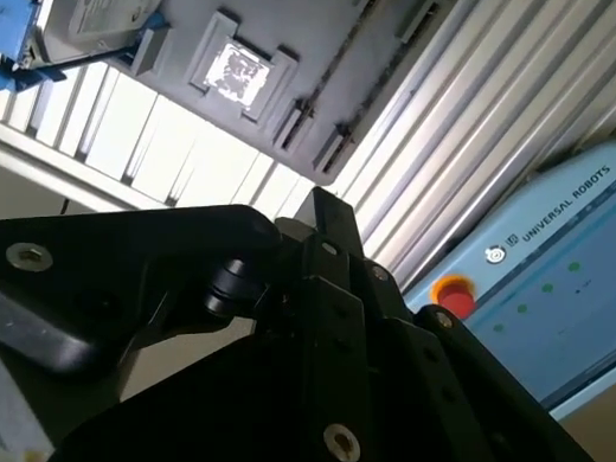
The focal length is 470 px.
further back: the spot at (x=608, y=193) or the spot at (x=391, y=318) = The spot at (x=608, y=193).
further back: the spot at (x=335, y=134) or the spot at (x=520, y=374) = The spot at (x=520, y=374).
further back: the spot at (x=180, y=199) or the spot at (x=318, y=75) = The spot at (x=180, y=199).
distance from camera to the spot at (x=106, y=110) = 36cm.
